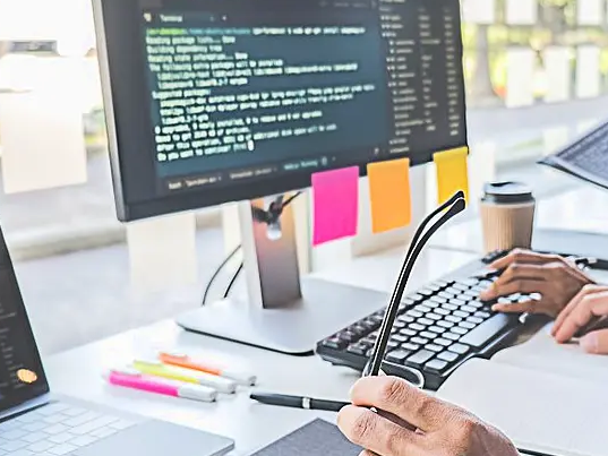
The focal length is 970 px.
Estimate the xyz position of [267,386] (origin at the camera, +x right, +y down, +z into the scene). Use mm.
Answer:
(-33, 149, 921)

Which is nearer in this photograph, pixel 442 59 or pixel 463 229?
pixel 442 59

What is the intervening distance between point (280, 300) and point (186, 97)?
30 cm

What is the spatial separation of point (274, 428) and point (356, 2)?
21.1 inches

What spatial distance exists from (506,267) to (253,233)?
0.97 feet

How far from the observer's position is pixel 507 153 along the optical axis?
2.03 meters

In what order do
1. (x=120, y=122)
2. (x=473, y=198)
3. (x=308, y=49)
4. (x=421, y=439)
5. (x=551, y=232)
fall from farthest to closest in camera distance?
1. (x=473, y=198)
2. (x=551, y=232)
3. (x=308, y=49)
4. (x=120, y=122)
5. (x=421, y=439)

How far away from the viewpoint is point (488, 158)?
1.83 meters

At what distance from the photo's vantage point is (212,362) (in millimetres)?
963

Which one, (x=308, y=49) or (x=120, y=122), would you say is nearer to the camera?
(x=120, y=122)

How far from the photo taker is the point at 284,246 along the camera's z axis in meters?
1.16

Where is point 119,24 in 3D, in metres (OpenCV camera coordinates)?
(-0.17, -0.19, 0.91)

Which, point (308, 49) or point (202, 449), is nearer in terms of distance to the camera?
point (202, 449)

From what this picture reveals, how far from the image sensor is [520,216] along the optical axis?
1.29 metres

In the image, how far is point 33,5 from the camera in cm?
107

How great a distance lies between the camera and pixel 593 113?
2.20m

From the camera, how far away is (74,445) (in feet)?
2.60

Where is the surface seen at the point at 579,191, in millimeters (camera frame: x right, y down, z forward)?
(589, -78, 2028)

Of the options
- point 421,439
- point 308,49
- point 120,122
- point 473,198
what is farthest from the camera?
point 473,198

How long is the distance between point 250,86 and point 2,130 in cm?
26

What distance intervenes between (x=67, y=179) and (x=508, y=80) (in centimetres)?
104

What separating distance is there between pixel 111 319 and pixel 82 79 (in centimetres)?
34

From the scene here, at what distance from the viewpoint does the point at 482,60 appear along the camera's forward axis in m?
1.83
